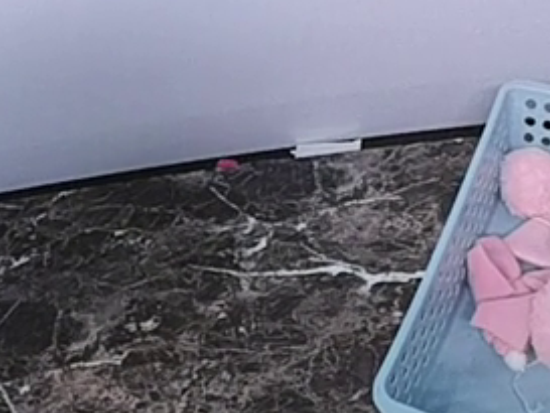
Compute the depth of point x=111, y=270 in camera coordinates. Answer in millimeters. Roughly 562 mm.
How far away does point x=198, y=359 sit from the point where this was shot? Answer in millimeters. Estimated at 485 mm.
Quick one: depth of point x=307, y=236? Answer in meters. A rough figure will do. 0.55 m, roughly.
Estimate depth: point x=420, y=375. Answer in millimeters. Roughly 423 mm.
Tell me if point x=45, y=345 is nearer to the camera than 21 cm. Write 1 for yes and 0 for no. 0
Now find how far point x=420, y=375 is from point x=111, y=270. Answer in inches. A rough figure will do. It comes to 11 in.
